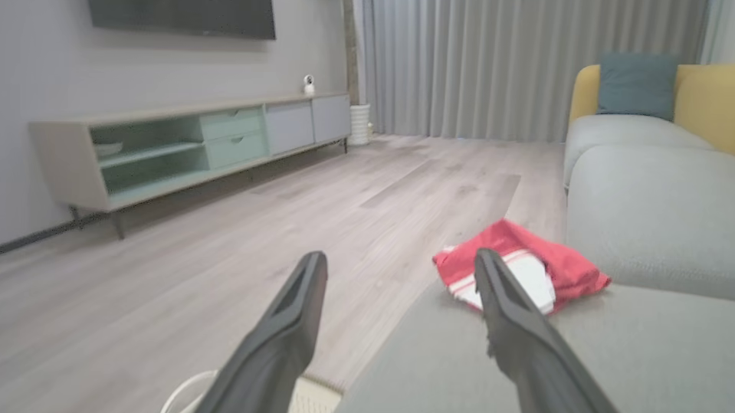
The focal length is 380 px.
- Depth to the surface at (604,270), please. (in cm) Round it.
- 64 cm
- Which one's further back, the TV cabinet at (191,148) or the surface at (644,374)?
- the TV cabinet at (191,148)
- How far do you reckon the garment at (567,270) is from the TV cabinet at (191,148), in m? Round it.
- 2.05 m
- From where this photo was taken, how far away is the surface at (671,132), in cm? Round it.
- 168 cm
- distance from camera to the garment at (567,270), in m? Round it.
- 0.43 m
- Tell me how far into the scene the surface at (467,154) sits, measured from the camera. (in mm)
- 3092 mm
